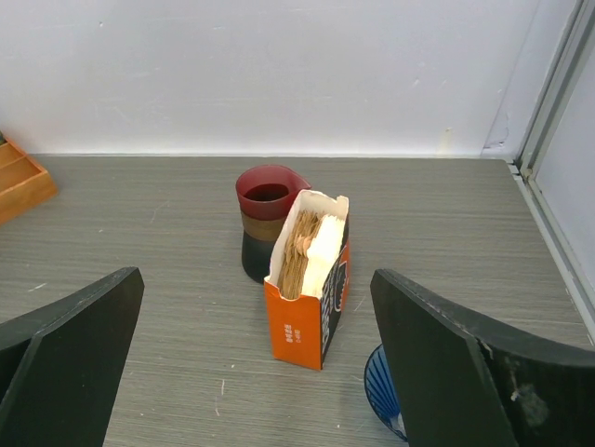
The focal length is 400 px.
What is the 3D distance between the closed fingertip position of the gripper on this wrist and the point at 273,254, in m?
0.225

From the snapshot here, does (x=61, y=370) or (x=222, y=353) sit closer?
(x=61, y=370)

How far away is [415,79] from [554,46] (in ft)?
0.624

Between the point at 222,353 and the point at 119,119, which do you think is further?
the point at 119,119

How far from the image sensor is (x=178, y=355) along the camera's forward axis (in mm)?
442

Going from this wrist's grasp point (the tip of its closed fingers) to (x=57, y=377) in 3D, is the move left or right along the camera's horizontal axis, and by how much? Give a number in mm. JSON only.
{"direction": "left", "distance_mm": 38}

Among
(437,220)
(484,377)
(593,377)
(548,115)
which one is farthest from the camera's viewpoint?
(548,115)

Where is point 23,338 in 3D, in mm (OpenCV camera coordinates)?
(-56, 24, 77)

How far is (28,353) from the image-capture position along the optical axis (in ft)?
0.244

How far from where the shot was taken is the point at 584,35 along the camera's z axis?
57.2 cm

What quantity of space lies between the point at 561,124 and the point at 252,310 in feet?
1.759

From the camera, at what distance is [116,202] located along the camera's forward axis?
2.152ft

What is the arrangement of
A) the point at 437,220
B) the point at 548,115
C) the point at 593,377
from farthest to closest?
the point at 548,115 > the point at 437,220 > the point at 593,377

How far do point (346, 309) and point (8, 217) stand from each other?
22.55 inches

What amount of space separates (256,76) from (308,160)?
0.167 m

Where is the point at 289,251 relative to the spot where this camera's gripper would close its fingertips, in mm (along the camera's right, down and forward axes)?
(8, 8, 252)

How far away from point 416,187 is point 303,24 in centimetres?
30.5

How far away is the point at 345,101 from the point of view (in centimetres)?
68.9

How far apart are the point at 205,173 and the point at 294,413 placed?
0.447 m

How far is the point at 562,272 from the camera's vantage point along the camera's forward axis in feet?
1.686

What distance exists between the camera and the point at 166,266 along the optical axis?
54.3 cm

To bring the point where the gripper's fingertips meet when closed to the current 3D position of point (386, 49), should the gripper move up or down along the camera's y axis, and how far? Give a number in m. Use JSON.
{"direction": "up", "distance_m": 0.285}

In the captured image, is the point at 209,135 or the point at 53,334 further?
the point at 209,135

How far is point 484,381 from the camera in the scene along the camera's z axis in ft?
0.260

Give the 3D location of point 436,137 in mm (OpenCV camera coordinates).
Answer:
(238, -149, 719)

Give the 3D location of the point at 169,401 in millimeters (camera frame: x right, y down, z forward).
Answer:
(-133, 185, 403)

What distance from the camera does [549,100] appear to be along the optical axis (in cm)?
63.9
